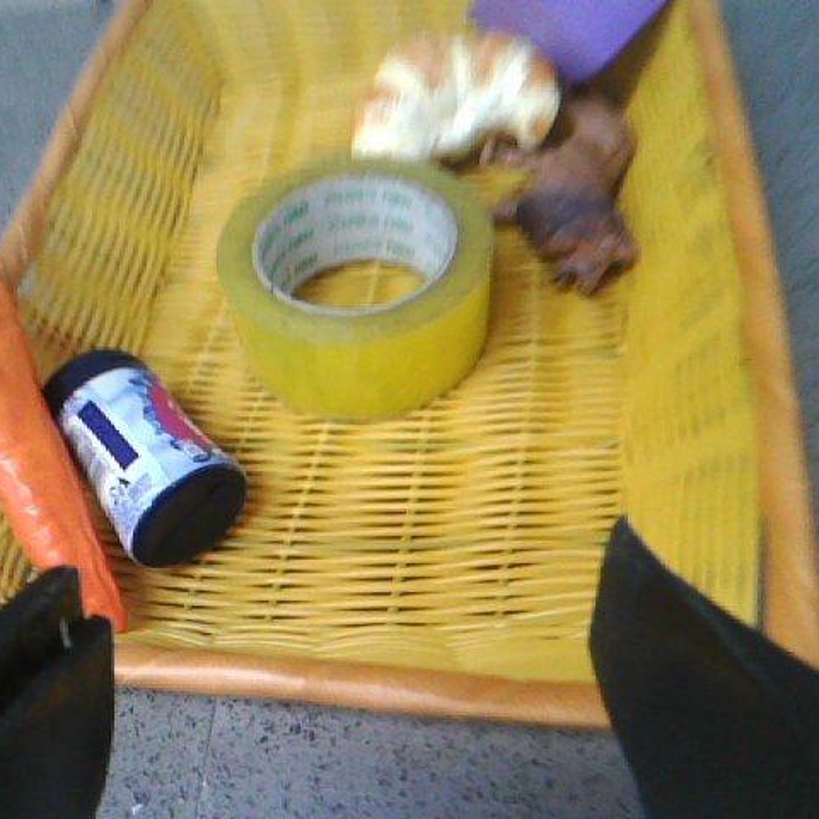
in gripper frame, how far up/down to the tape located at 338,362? Down by 2.8 cm.
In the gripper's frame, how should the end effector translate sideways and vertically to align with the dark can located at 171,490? Left by 5.5 cm / down by 5.7 cm.
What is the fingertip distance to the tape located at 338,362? 19.7 cm.
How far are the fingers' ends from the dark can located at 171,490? 16.8 cm.
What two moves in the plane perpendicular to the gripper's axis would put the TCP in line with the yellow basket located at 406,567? Right by 2.4 cm / down by 9.1 cm.
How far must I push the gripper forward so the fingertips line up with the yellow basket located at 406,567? 15.7 cm.
